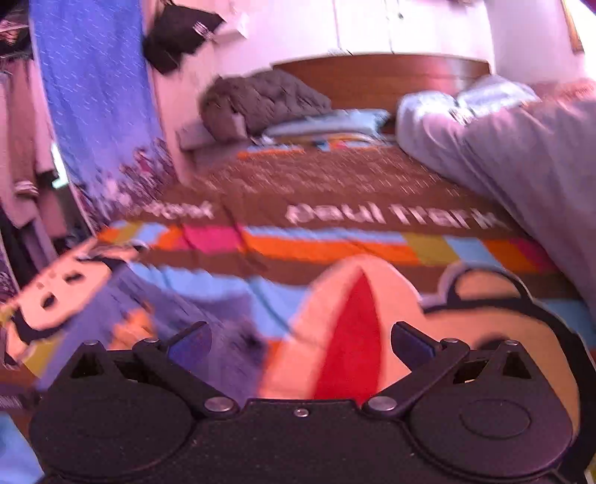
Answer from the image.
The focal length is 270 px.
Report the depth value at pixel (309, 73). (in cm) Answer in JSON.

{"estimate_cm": 151.0}

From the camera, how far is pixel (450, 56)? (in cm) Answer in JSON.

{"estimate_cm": 123.4}

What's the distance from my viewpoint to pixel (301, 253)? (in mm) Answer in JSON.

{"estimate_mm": 389}

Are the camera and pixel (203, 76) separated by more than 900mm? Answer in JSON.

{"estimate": true}

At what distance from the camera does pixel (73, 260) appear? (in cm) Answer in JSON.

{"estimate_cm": 40.5}

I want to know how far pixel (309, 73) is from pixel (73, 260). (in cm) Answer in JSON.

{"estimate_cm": 169.1}

